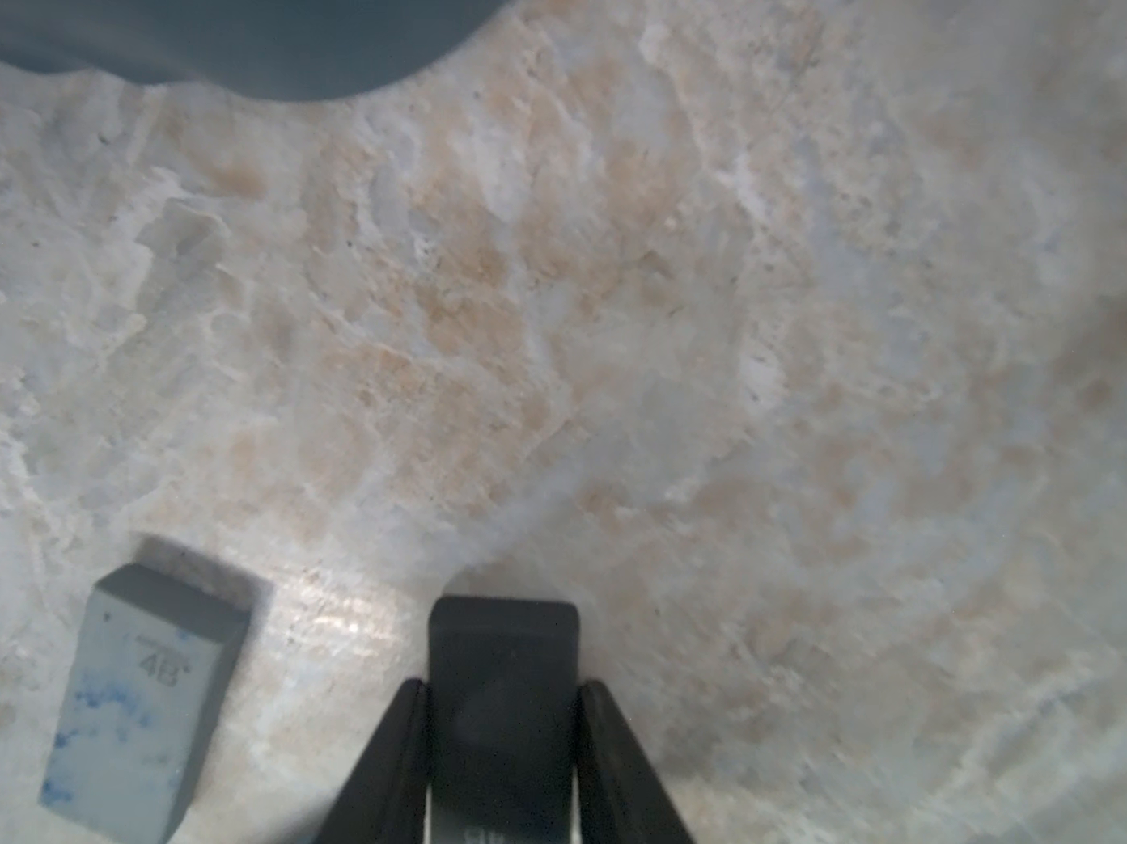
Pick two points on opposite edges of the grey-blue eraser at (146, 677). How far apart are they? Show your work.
Actual size: about 4.6 cm
Edge pixels: (95, 830), (180, 578)
Apparent size = sqrt((180 - 95)^2 + (830 - 578)^2) = 266 px
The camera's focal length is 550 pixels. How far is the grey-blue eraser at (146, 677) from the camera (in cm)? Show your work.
Distance = focal length * actual size / apparent size = 550 * 4.6 / 266 = 9.5 cm
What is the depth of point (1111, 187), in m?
0.08
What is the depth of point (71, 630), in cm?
10.5
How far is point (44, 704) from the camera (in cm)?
10.8
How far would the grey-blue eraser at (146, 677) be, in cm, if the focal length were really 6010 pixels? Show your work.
Distance = focal length * actual size / apparent size = 6010 * 4.6 / 266 = 103.9 cm
